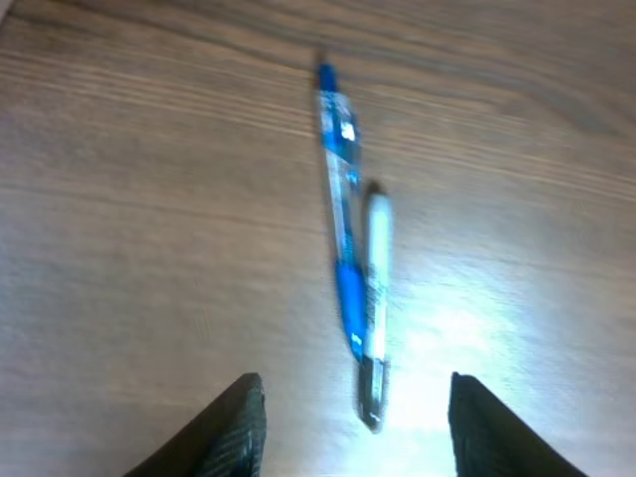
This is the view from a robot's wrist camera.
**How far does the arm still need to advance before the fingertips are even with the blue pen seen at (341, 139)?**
0.123 m in the pointing direction.

